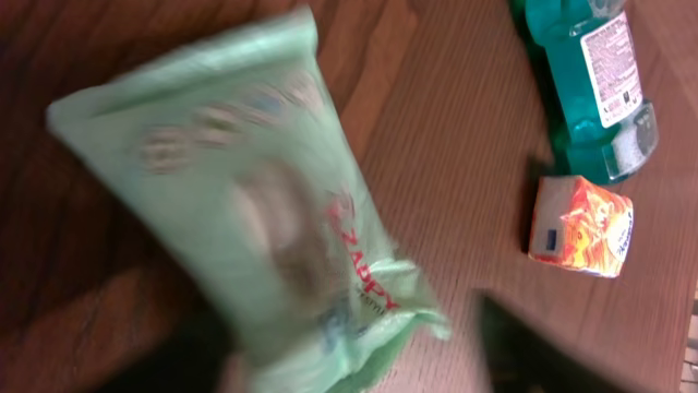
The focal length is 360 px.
Query: If columns are counted from the image's left edge, is the green pouch's column number minus the bottle near (606, 141)'s positive or negative?
A: negative B: positive
Result: A
Query: Starting at the bottle near (606, 141) in the picture, which direction, right or left, leads horizontally to the green pouch?
A: right B: left
Result: B
Query: If the camera may only move in a straight line, which of the small orange snack packet near (582, 214) or the green pouch is the shorter trip to bump?
A: the small orange snack packet B: the green pouch
Result: B
Query: If I flick the small orange snack packet near (582, 214) sideways toward whichever left-or-right border of the image is farthest, does it go left or right?
A: right B: left
Result: B
